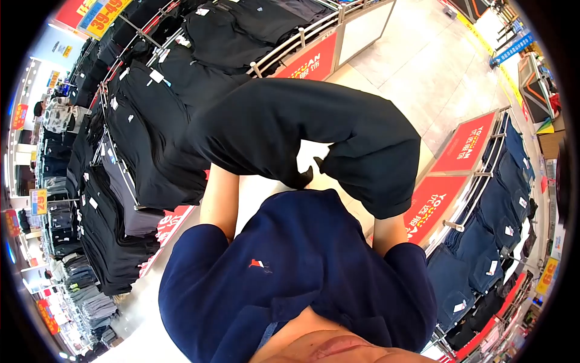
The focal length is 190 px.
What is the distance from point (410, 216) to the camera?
1.022 meters

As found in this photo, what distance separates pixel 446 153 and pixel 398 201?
1.397 meters

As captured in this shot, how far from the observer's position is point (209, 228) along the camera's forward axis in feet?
1.113

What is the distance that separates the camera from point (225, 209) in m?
0.380

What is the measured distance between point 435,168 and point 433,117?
54.9cm

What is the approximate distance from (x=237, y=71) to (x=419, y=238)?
1.203 m

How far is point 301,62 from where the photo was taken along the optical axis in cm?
88.0

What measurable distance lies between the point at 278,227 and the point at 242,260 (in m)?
0.103

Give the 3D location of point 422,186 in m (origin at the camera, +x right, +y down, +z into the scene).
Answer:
(1.012, 0.037, 1.127)

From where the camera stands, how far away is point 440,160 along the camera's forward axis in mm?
1131

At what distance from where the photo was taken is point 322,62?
1009 mm

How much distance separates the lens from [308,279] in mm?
231

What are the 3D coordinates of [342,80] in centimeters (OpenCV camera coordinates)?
(46.0, -84.9, 134.8)

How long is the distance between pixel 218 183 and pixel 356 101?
296 millimetres

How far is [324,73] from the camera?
3.823 feet

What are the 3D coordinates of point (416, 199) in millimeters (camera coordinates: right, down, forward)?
(923, 123, 1091)

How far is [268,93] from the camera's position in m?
0.230

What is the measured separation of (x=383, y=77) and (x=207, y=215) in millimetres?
1755
